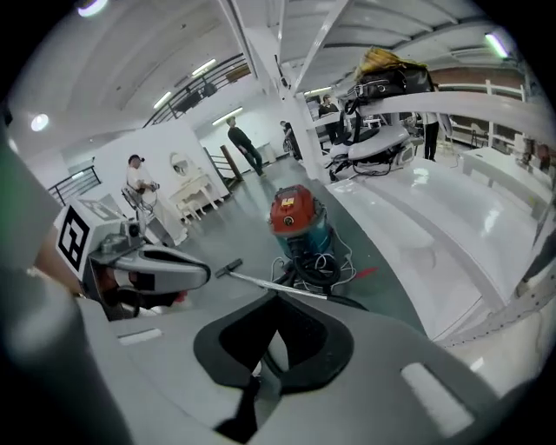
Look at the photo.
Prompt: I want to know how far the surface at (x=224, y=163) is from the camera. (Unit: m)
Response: 3.68

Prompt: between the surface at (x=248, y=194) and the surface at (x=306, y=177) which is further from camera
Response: surface at (x=248, y=194)

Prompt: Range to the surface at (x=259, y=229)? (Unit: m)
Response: 1.38

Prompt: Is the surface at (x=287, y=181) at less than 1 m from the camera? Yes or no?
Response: no

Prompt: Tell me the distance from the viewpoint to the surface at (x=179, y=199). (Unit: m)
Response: 2.38

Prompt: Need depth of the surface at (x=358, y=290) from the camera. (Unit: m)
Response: 0.56

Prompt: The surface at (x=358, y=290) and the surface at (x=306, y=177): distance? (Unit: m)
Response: 1.85

